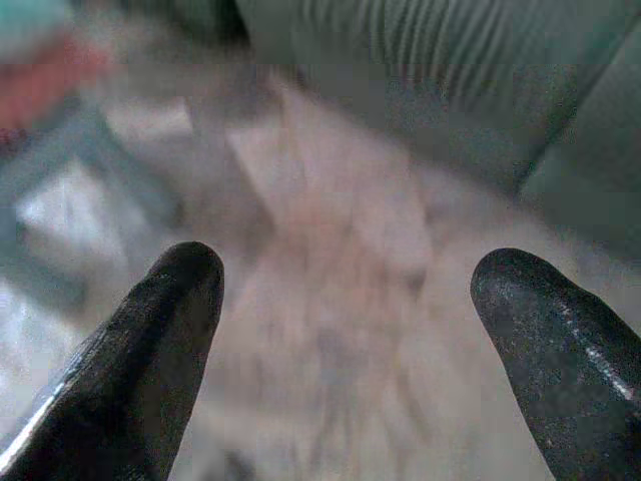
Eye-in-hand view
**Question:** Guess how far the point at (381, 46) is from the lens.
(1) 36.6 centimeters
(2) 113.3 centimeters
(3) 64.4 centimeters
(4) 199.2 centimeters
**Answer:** (3) 64.4 centimeters

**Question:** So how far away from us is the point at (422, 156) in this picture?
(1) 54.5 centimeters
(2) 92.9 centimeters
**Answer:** (2) 92.9 centimeters

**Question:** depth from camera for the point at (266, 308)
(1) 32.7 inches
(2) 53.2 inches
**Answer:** (1) 32.7 inches

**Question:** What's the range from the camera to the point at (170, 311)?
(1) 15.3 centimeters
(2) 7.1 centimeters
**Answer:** (2) 7.1 centimeters

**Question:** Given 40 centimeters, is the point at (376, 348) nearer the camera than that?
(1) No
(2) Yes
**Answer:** (1) No

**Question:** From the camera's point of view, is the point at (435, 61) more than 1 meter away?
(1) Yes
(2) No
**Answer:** (2) No

